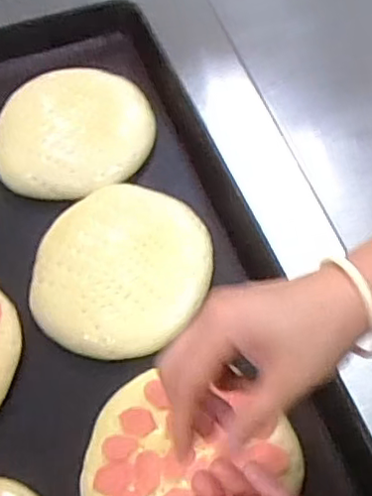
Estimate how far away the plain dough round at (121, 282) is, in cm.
53.2
